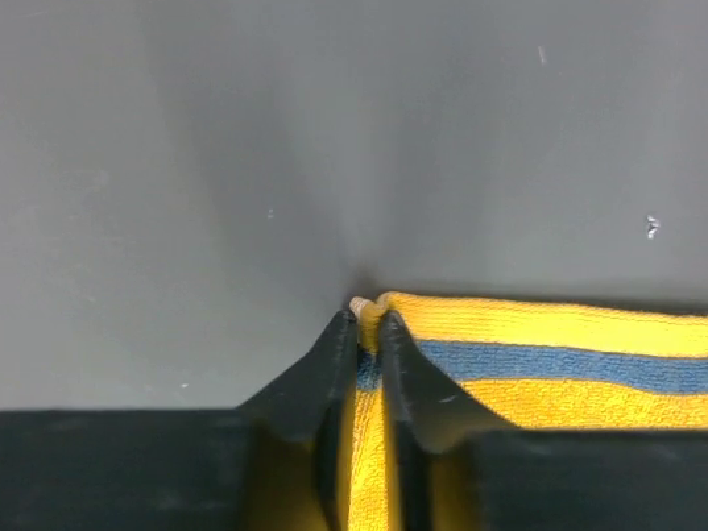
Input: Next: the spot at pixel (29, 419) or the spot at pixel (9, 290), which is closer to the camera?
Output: the spot at pixel (29, 419)
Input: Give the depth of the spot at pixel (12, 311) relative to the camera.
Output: 5.7 inches
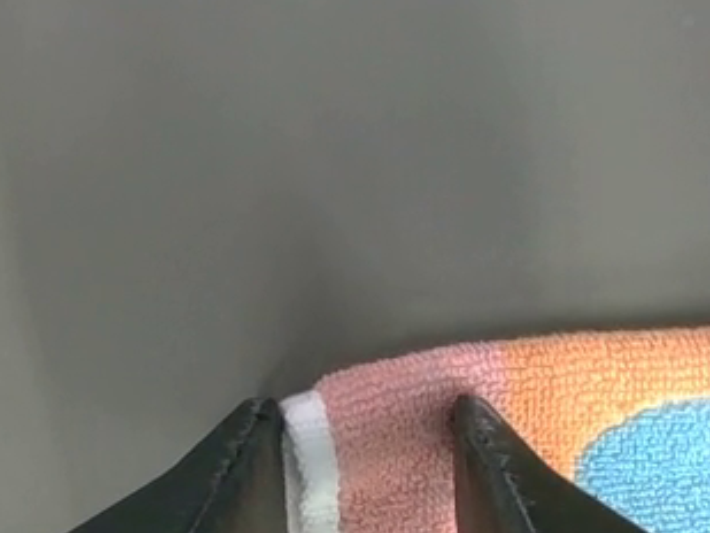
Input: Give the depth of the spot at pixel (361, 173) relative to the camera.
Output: 5.8 inches
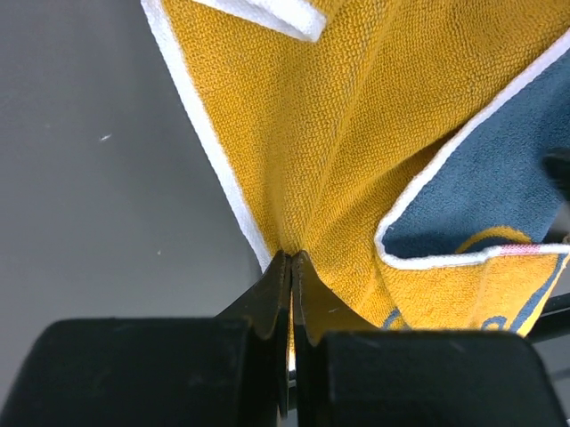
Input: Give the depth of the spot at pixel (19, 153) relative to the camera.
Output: 4.7 inches
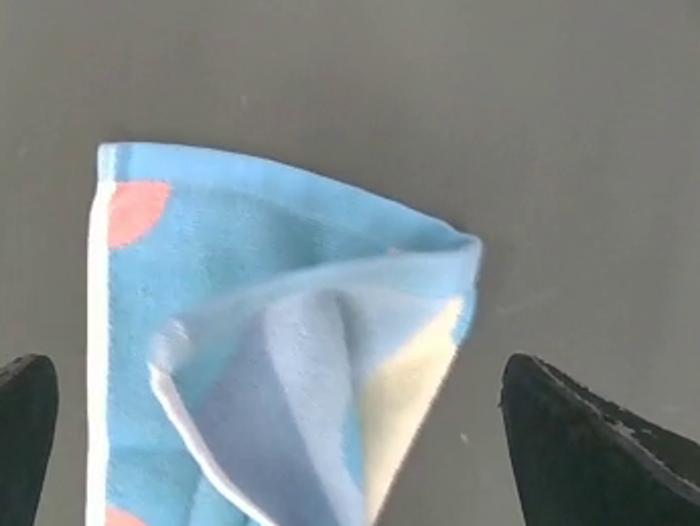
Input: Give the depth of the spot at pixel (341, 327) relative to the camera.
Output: 9.7 inches
